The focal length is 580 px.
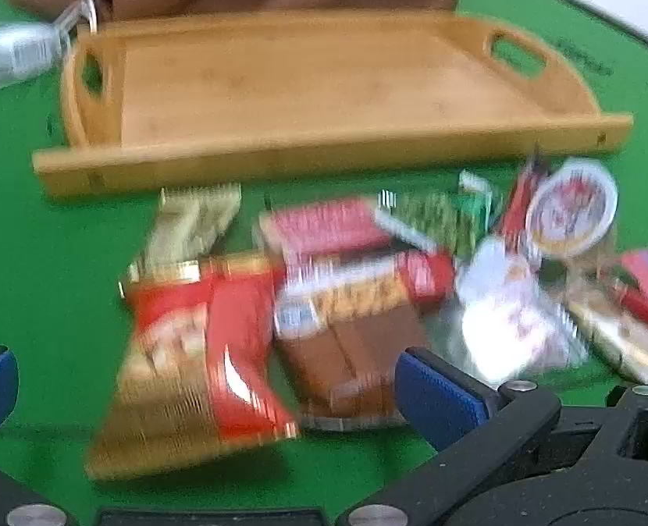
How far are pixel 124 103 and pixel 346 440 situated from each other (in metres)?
0.285

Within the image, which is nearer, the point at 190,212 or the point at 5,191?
the point at 190,212

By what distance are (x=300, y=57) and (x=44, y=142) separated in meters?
0.220

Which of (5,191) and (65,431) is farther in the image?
(5,191)

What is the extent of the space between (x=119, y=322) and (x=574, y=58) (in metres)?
0.548

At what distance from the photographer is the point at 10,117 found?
0.370 meters

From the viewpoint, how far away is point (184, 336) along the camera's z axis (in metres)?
0.171

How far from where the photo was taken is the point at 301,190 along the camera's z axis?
1.017 ft

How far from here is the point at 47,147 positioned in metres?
0.337

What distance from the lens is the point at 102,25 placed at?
1.545 ft

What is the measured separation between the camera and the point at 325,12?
0.515m

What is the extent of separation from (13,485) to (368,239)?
8.48 inches

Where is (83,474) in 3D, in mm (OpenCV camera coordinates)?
(-73, 70, 166)

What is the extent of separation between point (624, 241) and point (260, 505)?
0.239 meters

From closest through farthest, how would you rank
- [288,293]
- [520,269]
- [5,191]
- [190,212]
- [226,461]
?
[226,461]
[288,293]
[520,269]
[190,212]
[5,191]

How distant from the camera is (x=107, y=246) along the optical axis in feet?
0.855

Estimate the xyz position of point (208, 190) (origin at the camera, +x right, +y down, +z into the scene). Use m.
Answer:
(-0.061, -0.038, 0.304)

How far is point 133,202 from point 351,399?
17.1cm

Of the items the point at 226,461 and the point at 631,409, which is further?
the point at 226,461

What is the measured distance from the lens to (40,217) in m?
0.275

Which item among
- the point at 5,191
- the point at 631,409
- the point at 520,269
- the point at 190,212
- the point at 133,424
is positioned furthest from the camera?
the point at 5,191

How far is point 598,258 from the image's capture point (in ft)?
0.804

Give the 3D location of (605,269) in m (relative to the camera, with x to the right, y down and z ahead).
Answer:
(0.130, 0.006, 0.244)
